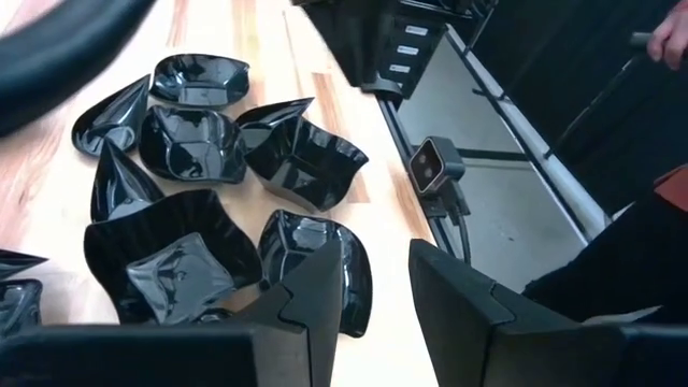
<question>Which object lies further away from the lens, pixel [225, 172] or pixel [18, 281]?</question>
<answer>Farther: pixel [225, 172]</answer>
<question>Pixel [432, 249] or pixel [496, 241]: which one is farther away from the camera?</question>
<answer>It's pixel [496, 241].</answer>
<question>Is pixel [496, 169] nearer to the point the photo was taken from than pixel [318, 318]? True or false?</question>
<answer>false</answer>
